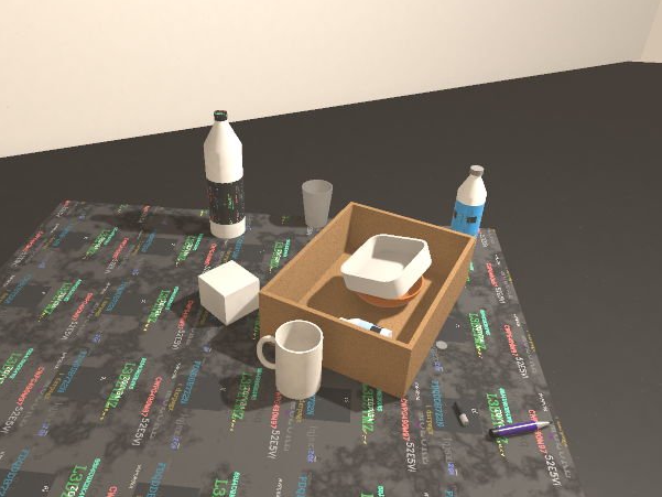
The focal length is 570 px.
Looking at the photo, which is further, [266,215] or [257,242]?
[266,215]

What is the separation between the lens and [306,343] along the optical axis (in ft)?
3.369

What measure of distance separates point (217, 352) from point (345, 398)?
0.263 metres

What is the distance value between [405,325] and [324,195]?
1.355 ft

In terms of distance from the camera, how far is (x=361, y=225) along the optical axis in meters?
1.358

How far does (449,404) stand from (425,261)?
0.287 metres

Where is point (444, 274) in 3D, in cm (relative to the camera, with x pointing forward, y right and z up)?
(131.9, 26.0, -6.1)

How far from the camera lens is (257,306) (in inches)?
46.91

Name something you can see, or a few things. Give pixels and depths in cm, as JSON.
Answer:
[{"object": "bottle", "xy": [225, 179], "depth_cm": 132.1}, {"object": "tray", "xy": [387, 265], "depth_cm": 120.7}, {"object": "cup", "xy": [316, 202], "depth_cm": 142.0}, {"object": "mug", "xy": [295, 366], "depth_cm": 95.3}]

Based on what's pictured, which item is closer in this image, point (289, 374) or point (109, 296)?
point (289, 374)

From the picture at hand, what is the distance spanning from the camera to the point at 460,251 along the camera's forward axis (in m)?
1.269

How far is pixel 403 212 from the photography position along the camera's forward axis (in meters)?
2.905

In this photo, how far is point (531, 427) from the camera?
95.9 centimetres

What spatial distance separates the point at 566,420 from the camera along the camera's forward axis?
184.8 cm

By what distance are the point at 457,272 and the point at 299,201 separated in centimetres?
187.5

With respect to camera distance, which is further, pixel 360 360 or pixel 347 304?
pixel 347 304

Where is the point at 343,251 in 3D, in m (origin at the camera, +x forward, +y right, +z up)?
(1.374, 0.029, -0.008)

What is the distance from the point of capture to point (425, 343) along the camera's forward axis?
3.453 ft
